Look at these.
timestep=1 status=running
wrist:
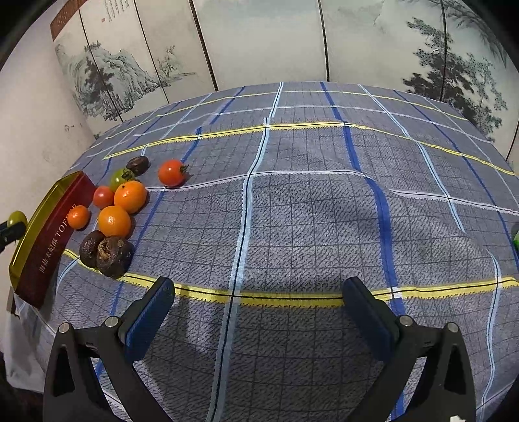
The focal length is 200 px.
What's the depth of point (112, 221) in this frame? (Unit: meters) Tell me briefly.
Approximately 0.156 m.
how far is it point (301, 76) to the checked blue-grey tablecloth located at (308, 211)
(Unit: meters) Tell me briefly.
Approximately 0.785 m.
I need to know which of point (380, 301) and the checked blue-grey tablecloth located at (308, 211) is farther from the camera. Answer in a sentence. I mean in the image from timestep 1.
The checked blue-grey tablecloth located at (308, 211) is the farther one.
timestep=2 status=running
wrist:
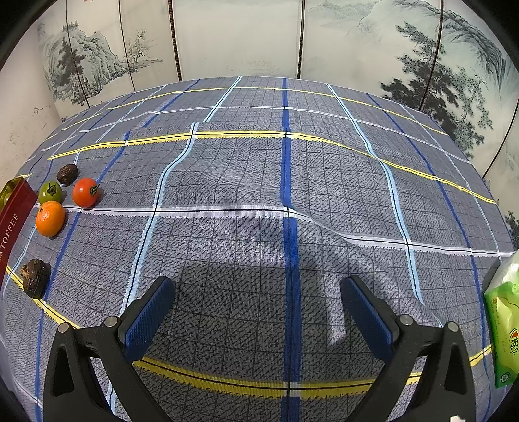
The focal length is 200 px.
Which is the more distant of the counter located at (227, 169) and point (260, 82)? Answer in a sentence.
Point (260, 82) is deeper.
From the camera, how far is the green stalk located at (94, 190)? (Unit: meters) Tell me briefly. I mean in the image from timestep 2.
Close to 0.143 m.
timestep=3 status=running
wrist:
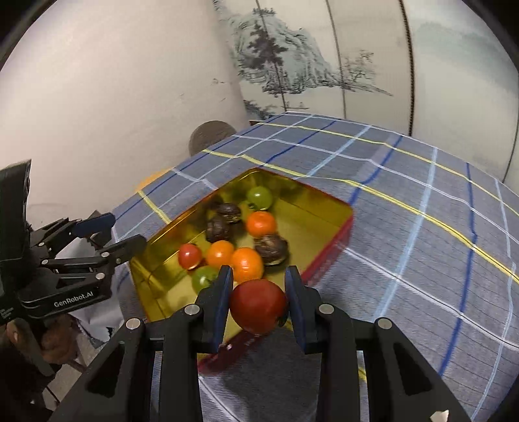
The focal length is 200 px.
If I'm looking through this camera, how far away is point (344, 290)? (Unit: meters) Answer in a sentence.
I'd estimate 0.186 m.
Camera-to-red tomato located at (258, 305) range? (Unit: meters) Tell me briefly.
0.092 m or so.
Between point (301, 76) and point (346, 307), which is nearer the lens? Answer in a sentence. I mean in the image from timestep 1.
That would be point (346, 307).
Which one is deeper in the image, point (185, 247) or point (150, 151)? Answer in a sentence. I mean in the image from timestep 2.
Point (150, 151) sits farther back.
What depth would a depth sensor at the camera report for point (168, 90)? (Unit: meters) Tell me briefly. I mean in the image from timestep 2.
About 0.364 m from the camera.
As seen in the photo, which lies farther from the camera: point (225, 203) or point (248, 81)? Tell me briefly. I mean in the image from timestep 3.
Point (248, 81), by depth.
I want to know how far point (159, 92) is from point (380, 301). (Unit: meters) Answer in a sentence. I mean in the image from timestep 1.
They're about 1.409 m apart.
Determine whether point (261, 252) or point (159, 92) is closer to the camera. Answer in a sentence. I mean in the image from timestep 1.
Point (261, 252) is the nearer one.
